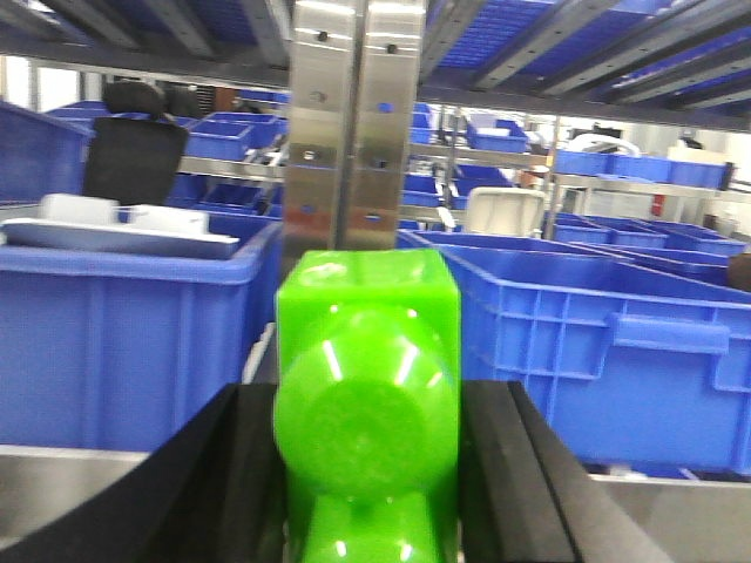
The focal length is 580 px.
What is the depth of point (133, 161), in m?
2.002
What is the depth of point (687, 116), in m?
1.267
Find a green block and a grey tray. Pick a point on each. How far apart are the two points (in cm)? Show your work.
Green block: pixel (366, 353), depth ≈ 8.7 cm
Grey tray: pixel (130, 238), depth ≈ 46.3 cm
Offset in the image plane ≈ 18.7 cm
Depth offset = 46.3 - 8.7 = 37.6 cm
Straight-line distance = sqrt(offset in the image plane^2 + depth offset^2) = sqrt(18.7^2 + 37.6^2) = 42.0 cm
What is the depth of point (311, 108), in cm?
51.4
